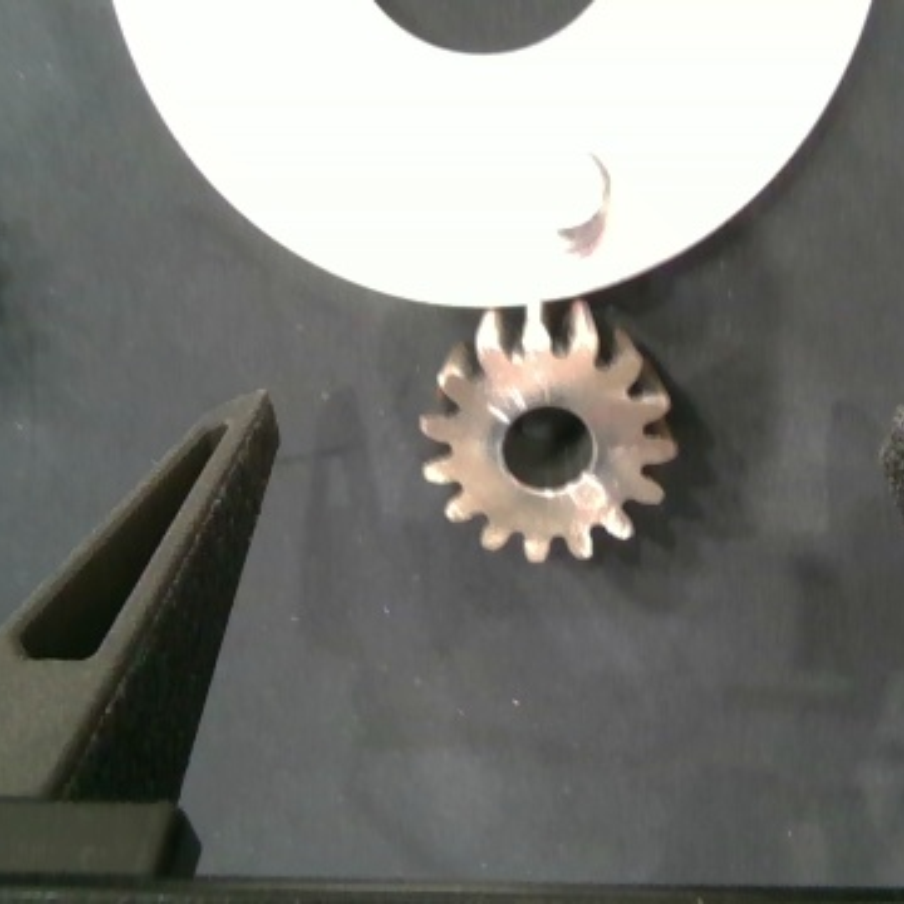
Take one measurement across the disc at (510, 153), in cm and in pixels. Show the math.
Real span ≈ 10.7 cm
Endpoints: (187, 153), (792, 153)
Span in pixels = 792 − 187 = 605 px
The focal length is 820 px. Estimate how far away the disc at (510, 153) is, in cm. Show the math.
Distance = focal length × real span ÷ span in pixels = 820 × 10.7 ÷ 605 = 14.5 cm
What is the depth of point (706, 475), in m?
0.160
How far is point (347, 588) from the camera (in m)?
0.167
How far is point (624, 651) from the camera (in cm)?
16.7
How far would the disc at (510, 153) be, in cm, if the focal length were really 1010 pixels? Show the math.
Distance = focal length × real span ÷ span in pixels = 1010 × 10.7 ÷ 605 = 17.9 cm
